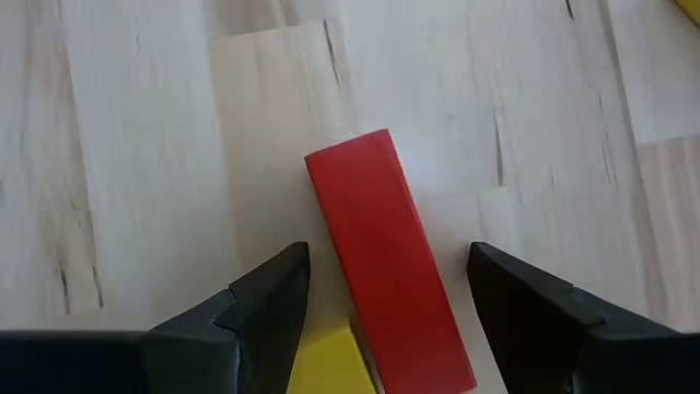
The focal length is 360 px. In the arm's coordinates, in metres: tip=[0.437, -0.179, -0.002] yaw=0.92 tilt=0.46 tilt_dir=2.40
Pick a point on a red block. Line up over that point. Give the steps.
Red block: pixel (409, 327)
Spot straight below the gripper: (388, 259)
Offset right in the picture ≈ 0.002 m
Offset up in the picture ≈ -0.015 m
Picture right, in the arm's axes = (cos(yaw), sin(yaw)) = (cos(0.92), sin(0.92)) = (0.606, 0.796)
Picture up, in the arm's axes = (-sin(yaw), cos(yaw)) = (-0.796, 0.606)
Move = offset right × picture right + offset up × picture up = 0.002 × (0.606, 0.796) + (-0.015) × (-0.796, 0.606) = (0.013, -0.007) m
New position = tip + move = (0.437, -0.179) + (0.013, -0.007) = (0.450, -0.186) m
Distance to move = √(0.013² + (-0.007)²) = 0.015 m
Lined up already (within 0.02 m)? 0.015 < 0.02, so yes
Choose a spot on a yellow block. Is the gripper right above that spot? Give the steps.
Yellow block: pixel (329, 371)
Spot straight below the gripper: (388, 259)
Offset right in the picture ≈ -0.018 m
Offset up in the picture ≈ -0.030 m
Picture right, in the arm's axes = (cos(yaw), sin(yaw)) = (cos(0.92), sin(0.92)) = (0.606, 0.796)
Picture up, in the arm's axes = (-sin(yaw), cos(yaw)) = (-0.796, 0.606)
Move = offset right × picture right + offset up × picture up = -0.018 × (0.606, 0.796) + (-0.030) × (-0.796, 0.606) = (0.013, -0.033) m
New position = tip + move = (0.437, -0.179) + (0.013, -0.033) = (0.450, -0.212) m
Distance to move = √(0.013² + (-0.033)²) = 0.035 m
Lined up (within 0.02 m)? 0.035 ≥ 0.02, so no
